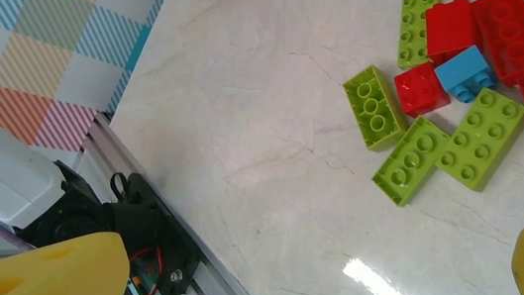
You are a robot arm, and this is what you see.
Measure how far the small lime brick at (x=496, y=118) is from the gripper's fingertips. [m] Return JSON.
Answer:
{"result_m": 0.200}
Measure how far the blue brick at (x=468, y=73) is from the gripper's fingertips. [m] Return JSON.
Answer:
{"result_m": 0.203}
